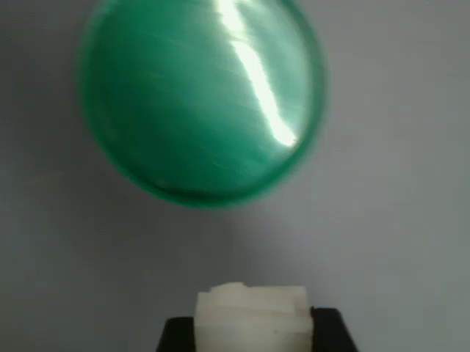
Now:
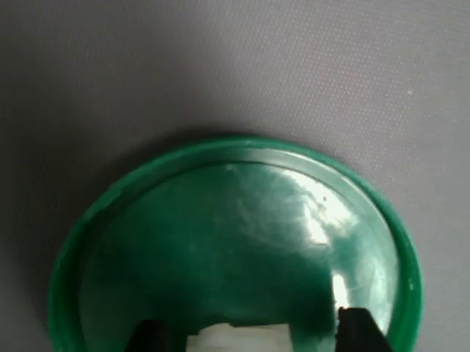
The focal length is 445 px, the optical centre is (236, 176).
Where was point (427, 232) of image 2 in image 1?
[329, 30]
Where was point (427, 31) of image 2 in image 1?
out of view
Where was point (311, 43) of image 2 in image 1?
out of view
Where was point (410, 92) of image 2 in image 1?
out of view
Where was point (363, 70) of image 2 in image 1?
out of view
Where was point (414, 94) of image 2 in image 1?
out of view
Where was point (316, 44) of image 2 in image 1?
out of view
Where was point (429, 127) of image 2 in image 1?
out of view
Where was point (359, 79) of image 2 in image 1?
out of view
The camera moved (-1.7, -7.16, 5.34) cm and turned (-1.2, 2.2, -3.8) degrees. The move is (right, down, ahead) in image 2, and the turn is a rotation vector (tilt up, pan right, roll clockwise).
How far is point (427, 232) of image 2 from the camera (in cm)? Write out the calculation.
Match in image 1: (329, 30)
Lens distortion: small
Corrected for the turn = (329, 30) rotated by (1.2, -2.2, 3.8) degrees = (322, 27)
Parallax in y = 27 − 232 = -205 px
Pixels from centre = 27 − 176 = -149 px
Depth = (focal length × move down − pixels from centre × move ahead) ÷ parallax = (445 × (-7.16) − (-149) × 5.34) ÷ (-205) = (-3186.2 − (-795.66)) ÷ (-205) = -2390.54 ÷ (-205) = 11.7 cm
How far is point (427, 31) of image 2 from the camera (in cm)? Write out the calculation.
Match in image 1: out of view, so can't triangulate
Estimated depth ≈ 10.3 cm
